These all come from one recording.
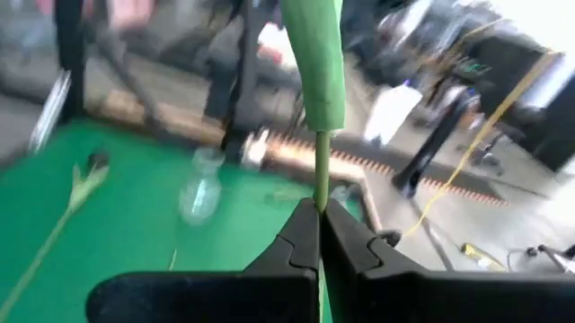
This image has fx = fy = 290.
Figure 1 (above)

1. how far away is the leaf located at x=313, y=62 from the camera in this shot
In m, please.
About 0.088 m from the camera.
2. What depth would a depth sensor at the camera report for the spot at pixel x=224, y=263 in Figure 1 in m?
Depth: 0.504 m.
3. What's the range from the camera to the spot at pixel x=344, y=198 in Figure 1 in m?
Depth: 0.777 m.
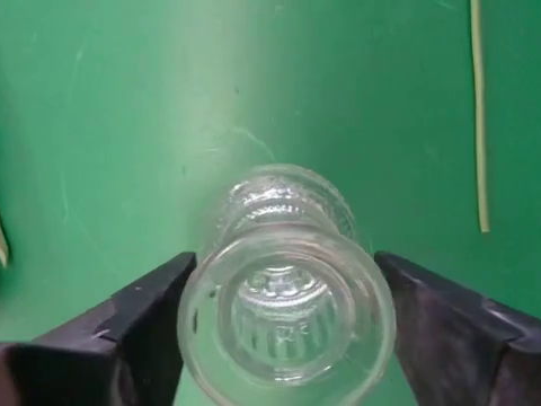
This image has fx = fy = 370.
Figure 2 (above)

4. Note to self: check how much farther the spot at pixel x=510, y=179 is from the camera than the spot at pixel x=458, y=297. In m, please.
Roughly 0.136 m farther from the camera.
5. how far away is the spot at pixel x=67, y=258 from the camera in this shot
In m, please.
0.221 m or so.
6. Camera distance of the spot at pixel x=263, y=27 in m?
About 0.204 m from the camera.
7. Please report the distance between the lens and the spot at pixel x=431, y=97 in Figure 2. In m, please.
Roughly 0.208 m from the viewpoint.
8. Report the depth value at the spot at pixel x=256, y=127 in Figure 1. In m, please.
About 0.681 m.
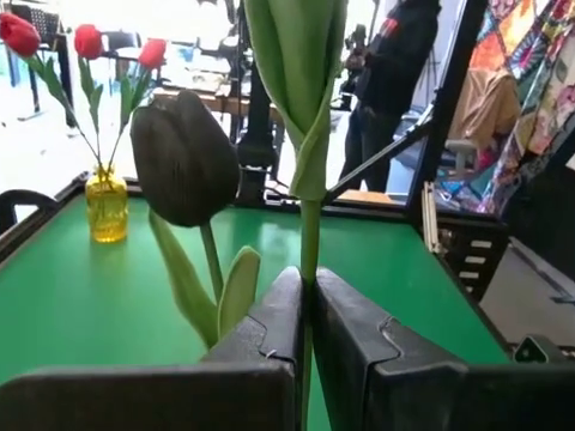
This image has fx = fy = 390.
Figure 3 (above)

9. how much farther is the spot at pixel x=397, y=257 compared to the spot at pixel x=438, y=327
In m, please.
Close to 0.171 m.
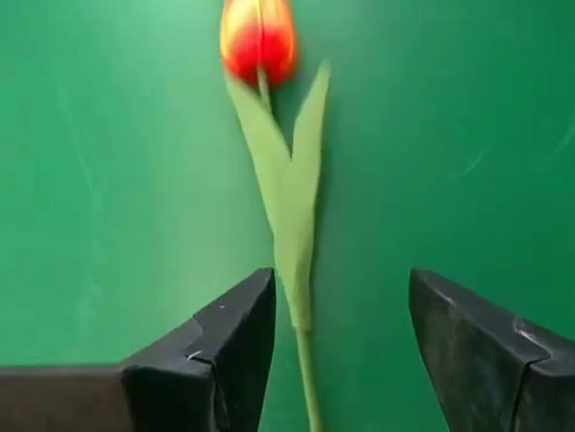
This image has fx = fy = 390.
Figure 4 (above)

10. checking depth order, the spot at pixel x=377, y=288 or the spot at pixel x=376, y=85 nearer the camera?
It looks like the spot at pixel x=377, y=288 is nearer.
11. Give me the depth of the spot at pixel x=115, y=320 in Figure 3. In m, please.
Maybe 0.486 m.
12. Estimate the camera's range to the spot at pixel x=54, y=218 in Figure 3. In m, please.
About 0.687 m from the camera.
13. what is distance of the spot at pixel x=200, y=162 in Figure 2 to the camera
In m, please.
It's about 0.213 m away.
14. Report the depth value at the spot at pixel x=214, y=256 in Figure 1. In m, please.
Roughly 0.508 m from the viewpoint.
